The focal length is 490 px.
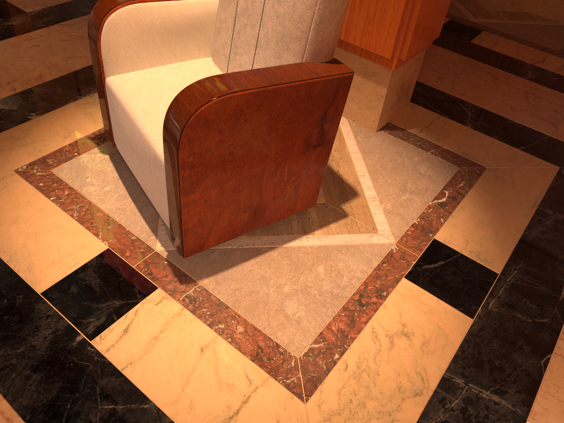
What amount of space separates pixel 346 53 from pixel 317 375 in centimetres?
136

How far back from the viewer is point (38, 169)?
1.83 meters

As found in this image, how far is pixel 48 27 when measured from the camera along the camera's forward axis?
2.68 m

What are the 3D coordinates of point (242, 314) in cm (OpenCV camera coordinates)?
(-12, 36, 145)

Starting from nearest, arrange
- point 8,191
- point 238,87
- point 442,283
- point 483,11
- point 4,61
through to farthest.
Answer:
point 238,87, point 442,283, point 8,191, point 4,61, point 483,11

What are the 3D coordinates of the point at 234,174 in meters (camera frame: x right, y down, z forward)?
(-0.14, -0.05, 1.41)

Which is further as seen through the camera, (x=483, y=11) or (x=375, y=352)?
(x=483, y=11)

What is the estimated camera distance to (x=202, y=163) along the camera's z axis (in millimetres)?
1316

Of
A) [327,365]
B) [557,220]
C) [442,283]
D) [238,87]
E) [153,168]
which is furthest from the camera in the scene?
[557,220]

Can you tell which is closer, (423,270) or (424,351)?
(424,351)

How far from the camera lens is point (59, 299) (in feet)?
4.67

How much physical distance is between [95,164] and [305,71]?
958 millimetres

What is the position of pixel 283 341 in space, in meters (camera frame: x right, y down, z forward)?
(0.00, 0.43, 1.39)

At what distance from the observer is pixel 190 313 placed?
1431 mm

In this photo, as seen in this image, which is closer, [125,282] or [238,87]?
[238,87]

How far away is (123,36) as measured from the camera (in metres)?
1.62

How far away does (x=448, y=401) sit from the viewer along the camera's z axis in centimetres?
131

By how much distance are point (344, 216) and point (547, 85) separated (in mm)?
1720

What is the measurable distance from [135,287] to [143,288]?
0.08ft

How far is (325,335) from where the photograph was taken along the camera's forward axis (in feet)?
4.65

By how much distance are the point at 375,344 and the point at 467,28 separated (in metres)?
2.57

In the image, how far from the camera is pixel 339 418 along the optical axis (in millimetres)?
1244

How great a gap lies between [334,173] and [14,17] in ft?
6.82
